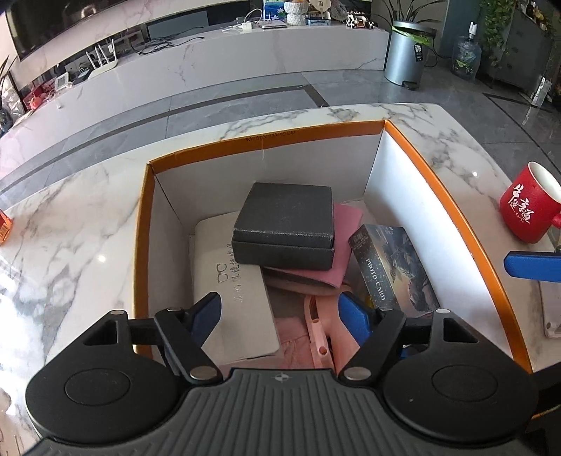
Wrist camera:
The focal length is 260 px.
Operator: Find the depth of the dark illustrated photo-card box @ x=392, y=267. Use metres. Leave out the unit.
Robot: 0.184
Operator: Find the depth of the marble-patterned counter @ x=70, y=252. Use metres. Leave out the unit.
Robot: 0.270
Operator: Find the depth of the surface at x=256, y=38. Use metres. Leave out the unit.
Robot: 1.126
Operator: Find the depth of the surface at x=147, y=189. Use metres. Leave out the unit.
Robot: 0.172
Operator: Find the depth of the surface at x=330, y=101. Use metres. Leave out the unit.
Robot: 1.160
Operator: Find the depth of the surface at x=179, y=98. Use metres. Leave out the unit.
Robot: 1.245
